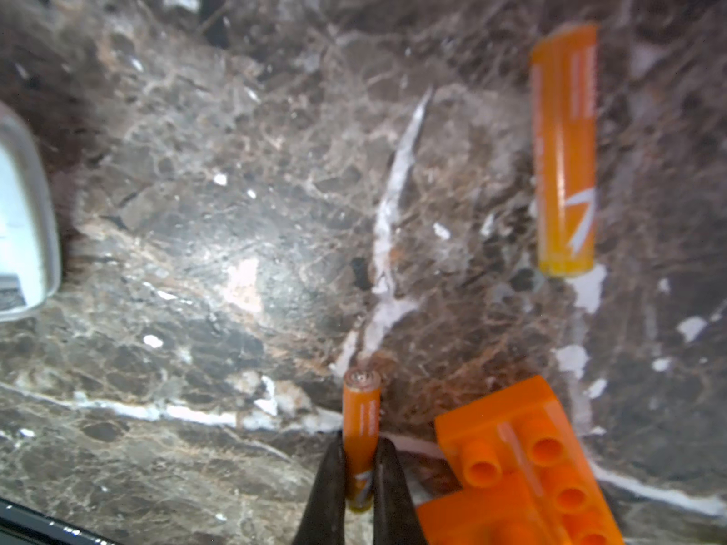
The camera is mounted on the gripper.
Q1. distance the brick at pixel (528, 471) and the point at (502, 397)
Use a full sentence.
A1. The Euclidean distance from the brick at pixel (528, 471) to the point at (502, 397) measures 2 cm.

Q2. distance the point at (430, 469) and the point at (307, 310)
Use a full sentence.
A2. The Euclidean distance from the point at (430, 469) to the point at (307, 310) measures 6 cm.

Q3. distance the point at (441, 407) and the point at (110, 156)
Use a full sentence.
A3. The Euclidean distance from the point at (441, 407) to the point at (110, 156) measures 11 cm.

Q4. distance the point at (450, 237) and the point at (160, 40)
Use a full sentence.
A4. The Euclidean distance from the point at (450, 237) to the point at (160, 40) measures 8 cm.

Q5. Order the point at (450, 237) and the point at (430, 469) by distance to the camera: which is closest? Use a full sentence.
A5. In the depth comparison of the point at (450, 237) and the point at (430, 469), the closer one is the point at (450, 237).

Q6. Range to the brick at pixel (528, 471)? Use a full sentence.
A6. Relative to the camera, the brick at pixel (528, 471) sits at a depth of 8 cm.

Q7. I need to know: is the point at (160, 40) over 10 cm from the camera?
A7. No.

